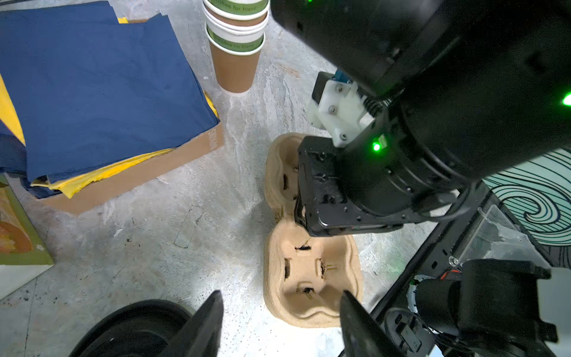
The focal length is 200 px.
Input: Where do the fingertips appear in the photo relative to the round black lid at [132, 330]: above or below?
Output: In the photo, the fingertips are above the round black lid at [132, 330].
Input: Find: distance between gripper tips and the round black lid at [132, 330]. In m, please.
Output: It measures 0.110 m.
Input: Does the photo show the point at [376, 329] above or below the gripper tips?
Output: In the photo, the point at [376, 329] is below the gripper tips.
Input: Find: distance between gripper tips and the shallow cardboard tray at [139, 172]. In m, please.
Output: It measures 0.242 m.
